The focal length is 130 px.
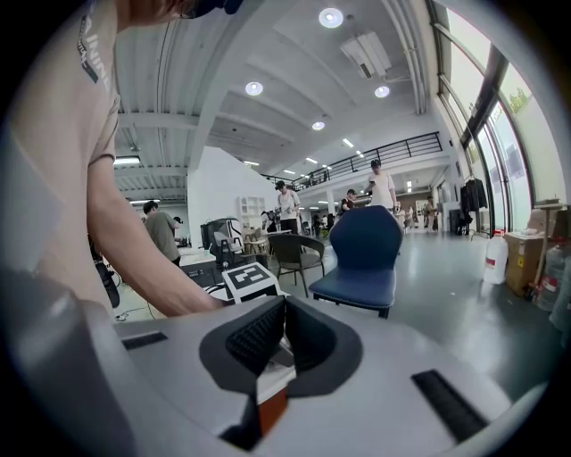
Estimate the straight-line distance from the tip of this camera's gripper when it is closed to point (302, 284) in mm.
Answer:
1711

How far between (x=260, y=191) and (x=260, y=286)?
16.061ft

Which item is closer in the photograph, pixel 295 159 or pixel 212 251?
pixel 212 251

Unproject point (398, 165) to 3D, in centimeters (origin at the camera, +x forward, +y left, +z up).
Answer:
(386.9, -409.8, 232.8)

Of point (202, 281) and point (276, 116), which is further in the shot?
point (276, 116)

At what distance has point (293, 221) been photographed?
8.808ft

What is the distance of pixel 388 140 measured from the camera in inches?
163.50

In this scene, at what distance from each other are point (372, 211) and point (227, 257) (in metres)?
2.599

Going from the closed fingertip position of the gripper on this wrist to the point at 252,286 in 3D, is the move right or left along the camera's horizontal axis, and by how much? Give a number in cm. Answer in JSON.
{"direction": "left", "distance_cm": 3.9}

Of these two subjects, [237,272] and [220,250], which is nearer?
[237,272]

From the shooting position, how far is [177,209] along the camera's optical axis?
432.5 centimetres

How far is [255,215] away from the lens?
4522 millimetres

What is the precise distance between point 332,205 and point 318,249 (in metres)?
5.282

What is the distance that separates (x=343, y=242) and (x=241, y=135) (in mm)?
7235

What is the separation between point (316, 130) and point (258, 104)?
10.340ft

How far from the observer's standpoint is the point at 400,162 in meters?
3.795

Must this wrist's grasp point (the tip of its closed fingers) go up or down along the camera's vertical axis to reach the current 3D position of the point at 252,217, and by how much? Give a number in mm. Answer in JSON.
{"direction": "up", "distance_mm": 431}

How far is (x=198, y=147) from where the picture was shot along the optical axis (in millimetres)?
1941

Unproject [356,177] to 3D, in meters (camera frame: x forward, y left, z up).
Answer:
(5.029, -2.865, 2.132)

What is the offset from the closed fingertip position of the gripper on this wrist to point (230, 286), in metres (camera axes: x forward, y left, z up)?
(0.063, 0.071, -0.026)

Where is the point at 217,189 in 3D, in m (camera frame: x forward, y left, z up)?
(3.683, 2.092, 1.165)

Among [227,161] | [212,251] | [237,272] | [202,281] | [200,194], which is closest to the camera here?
[237,272]

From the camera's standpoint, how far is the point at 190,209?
2.699 m

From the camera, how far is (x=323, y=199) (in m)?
6.522

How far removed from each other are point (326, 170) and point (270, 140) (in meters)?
3.390

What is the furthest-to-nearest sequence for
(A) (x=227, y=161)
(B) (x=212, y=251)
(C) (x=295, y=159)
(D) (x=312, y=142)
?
(C) (x=295, y=159), (D) (x=312, y=142), (A) (x=227, y=161), (B) (x=212, y=251)

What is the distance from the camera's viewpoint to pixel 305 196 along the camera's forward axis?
21.686 ft
